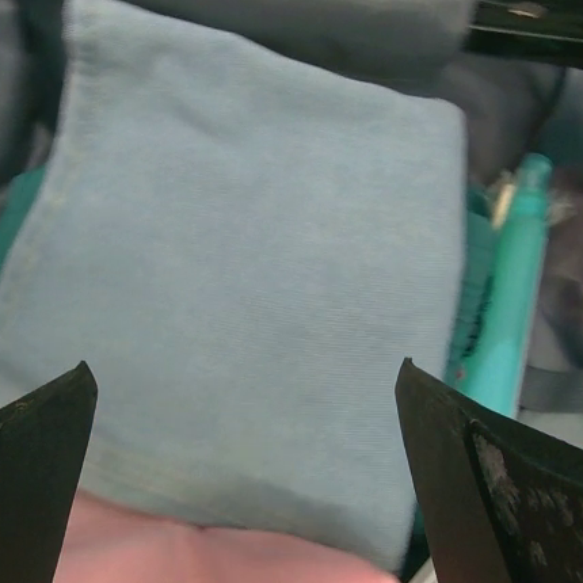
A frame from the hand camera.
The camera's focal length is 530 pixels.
**Question:** Trimming one side off the image so that the teal tube stays in, which side goes, the right or left?
**Answer:** left

**Question:** If I nudge the teal tube horizontally to increase its separation from the gripper, does it move left or right?
**Answer:** right

